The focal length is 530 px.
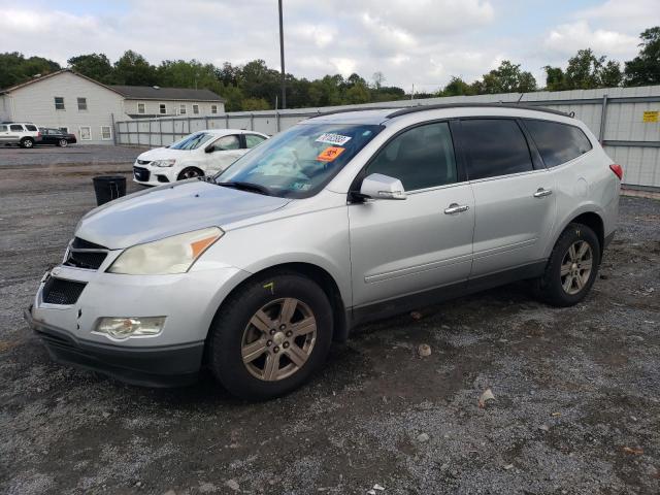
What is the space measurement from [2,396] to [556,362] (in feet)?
12.1

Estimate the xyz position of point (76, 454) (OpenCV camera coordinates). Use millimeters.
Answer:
(-1314, 1073, 2729)

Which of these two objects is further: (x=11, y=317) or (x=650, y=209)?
(x=650, y=209)

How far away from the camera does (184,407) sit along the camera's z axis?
10.4 feet

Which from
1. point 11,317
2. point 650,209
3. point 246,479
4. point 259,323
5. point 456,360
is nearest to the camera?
point 246,479

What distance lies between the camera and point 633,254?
22.1 ft

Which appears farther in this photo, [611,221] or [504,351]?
[611,221]

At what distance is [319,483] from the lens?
2488 millimetres

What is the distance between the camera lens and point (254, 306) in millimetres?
2951

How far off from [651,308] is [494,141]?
2.20 metres

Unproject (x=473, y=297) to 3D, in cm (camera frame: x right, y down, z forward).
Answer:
(141, 49, 515)

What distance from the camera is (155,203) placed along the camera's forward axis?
3.52 m

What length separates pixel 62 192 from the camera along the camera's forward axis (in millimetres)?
13930

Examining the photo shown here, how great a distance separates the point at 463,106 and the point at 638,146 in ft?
30.3

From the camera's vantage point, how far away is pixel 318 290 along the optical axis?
3221mm

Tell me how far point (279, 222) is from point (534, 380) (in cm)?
197

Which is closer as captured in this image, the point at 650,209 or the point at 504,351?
the point at 504,351

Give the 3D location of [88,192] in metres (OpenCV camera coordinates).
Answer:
(-6.38, -1.46, 13.88)

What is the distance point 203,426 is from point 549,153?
3574mm

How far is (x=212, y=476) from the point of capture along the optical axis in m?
2.54

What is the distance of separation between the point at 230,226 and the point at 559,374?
2387mm

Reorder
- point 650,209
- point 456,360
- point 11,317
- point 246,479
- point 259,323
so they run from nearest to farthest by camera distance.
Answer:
point 246,479 → point 259,323 → point 456,360 → point 11,317 → point 650,209

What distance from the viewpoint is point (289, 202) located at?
3.26 meters
